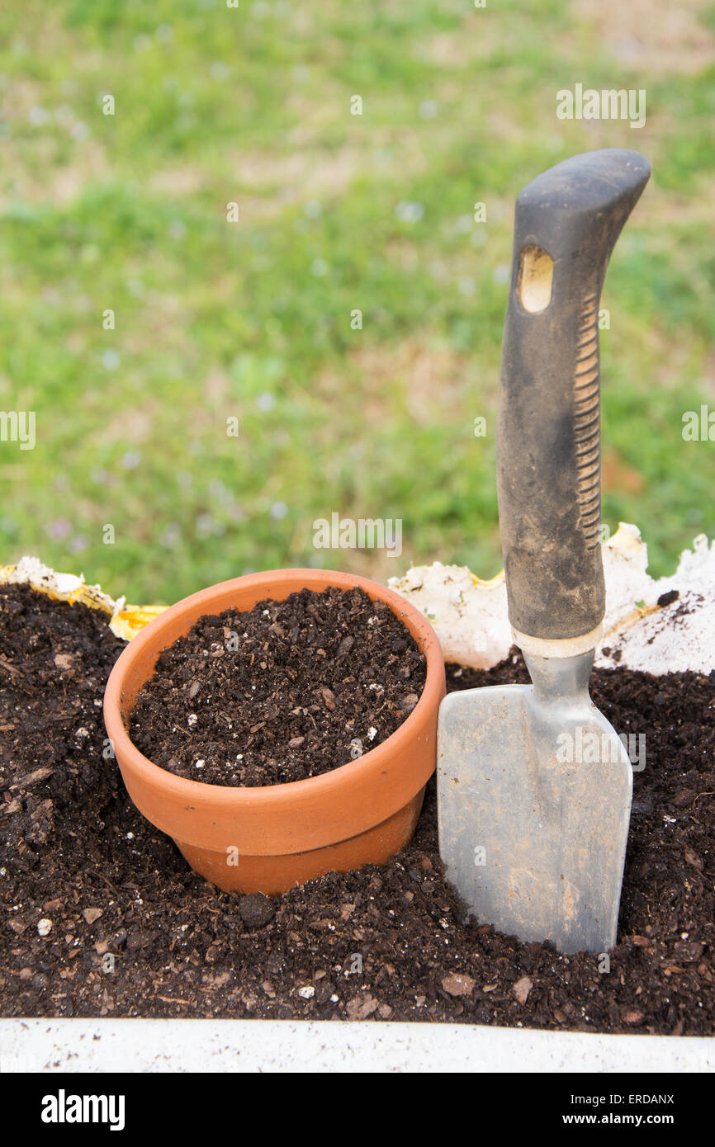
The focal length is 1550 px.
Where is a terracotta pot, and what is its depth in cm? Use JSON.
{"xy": [293, 808], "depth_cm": 44.2}
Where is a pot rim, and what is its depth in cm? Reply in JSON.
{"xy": [282, 788], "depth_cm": 44.0}
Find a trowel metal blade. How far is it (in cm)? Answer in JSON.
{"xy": [534, 815], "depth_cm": 46.0}
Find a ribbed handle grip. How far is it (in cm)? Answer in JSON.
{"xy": [559, 389], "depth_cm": 39.0}
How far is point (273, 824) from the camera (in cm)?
44.4
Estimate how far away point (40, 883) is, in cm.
46.3
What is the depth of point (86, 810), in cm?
49.2
